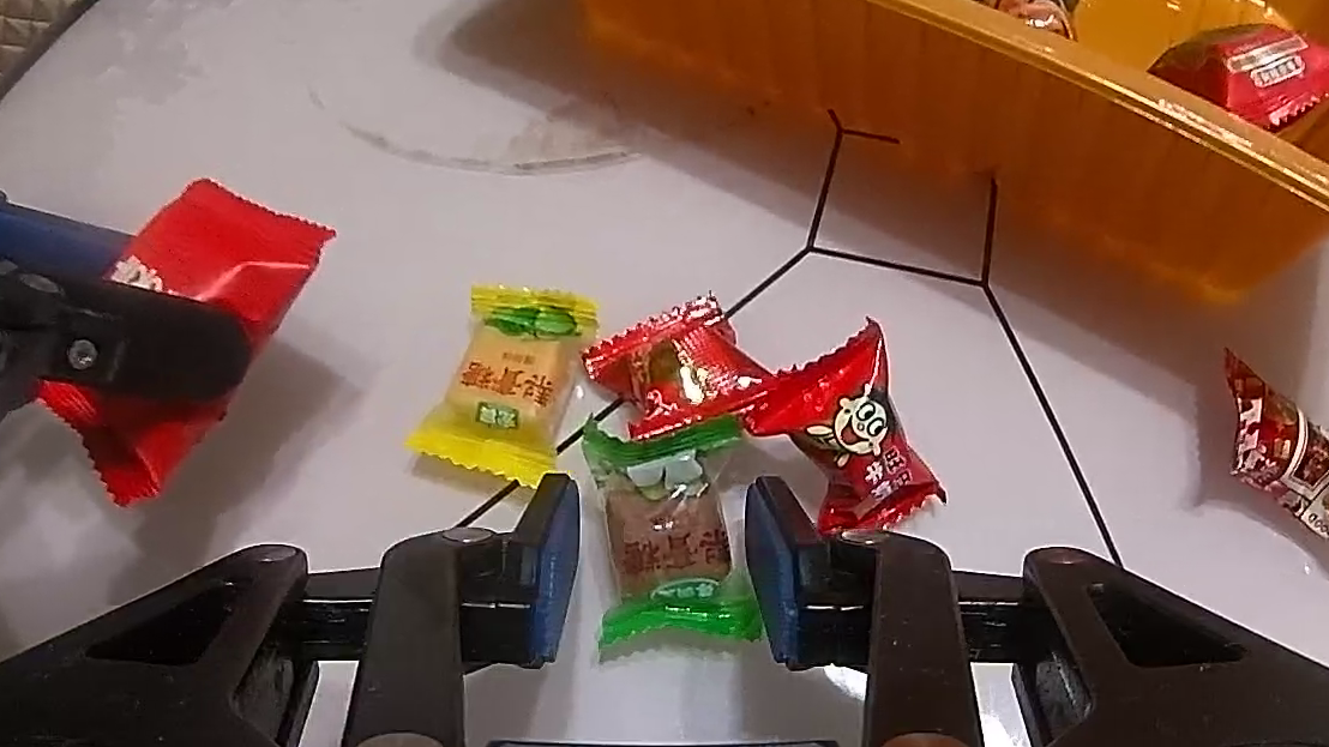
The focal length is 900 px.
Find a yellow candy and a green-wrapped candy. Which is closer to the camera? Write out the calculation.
Yellow candy: at (505, 390), depth ≈ 18.8 cm
Green-wrapped candy: at (671, 522), depth ≈ 14.3 cm
Compare the depths: 14.3 < 18.8
Answer: green-wrapped candy
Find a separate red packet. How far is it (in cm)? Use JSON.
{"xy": [1300, 456], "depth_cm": 15.4}
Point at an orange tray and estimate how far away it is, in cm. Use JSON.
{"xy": [1012, 162], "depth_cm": 21.3}
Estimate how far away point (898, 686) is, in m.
0.066
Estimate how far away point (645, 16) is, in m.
0.259
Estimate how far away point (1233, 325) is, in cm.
19.7
